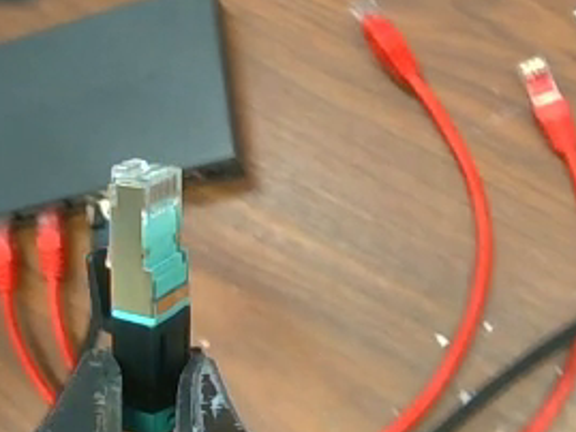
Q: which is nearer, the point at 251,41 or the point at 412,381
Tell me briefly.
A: It's the point at 412,381.
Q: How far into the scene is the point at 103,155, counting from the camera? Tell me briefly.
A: Roughly 0.406 m from the viewpoint.
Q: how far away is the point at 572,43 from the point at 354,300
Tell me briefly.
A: Roughly 0.150 m in a straight line.
